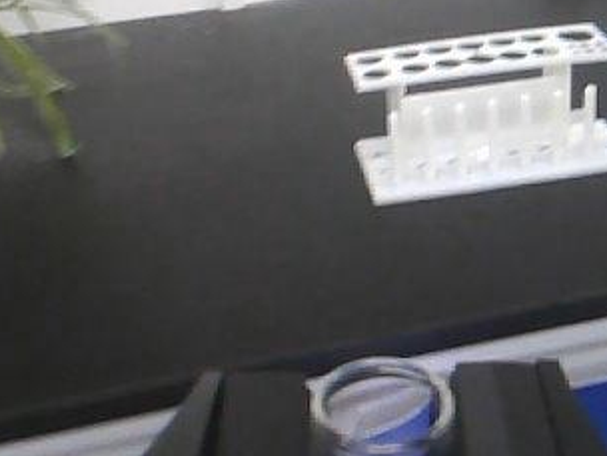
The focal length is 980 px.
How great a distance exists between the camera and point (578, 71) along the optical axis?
0.98 m

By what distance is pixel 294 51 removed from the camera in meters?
1.10

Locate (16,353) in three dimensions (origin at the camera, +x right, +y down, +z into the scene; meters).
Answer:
(-0.190, 0.083, 0.679)

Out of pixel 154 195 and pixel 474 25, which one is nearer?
pixel 154 195

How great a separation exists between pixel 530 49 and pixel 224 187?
28.3 centimetres

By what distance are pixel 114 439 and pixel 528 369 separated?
0.58 m

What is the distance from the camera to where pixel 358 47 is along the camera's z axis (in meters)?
1.10

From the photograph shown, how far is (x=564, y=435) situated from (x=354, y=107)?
870mm

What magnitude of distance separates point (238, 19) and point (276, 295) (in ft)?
1.97

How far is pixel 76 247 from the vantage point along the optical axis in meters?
0.79

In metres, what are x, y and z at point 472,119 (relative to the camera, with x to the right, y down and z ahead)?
(0.140, -0.090, 0.804)

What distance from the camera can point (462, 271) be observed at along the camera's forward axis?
2.308ft

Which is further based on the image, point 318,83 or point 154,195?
point 318,83

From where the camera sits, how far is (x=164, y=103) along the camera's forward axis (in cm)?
101.6

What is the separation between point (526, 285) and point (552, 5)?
0.59 metres

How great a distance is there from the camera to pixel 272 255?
29.49 inches

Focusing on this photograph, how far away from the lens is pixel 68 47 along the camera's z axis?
118.5cm

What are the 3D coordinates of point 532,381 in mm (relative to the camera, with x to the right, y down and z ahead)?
(27, 18, 114)

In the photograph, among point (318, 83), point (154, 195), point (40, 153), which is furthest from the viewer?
point (318, 83)

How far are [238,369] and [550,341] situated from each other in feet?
0.71

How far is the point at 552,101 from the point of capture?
2.626 ft

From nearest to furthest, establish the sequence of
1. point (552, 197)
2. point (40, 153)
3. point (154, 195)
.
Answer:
point (552, 197), point (154, 195), point (40, 153)

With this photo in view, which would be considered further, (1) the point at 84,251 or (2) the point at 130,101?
(2) the point at 130,101
